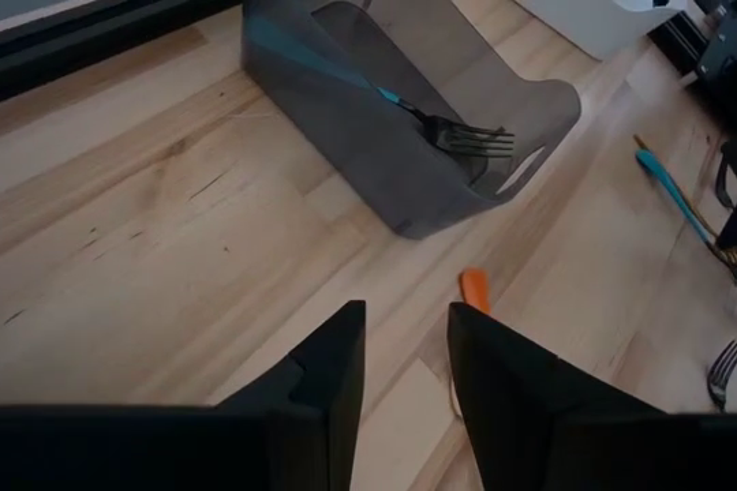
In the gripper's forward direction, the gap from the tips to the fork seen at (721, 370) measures 9.0 in.
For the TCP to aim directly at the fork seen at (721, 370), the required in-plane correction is 11.6 in to the right and 6.9 in down.
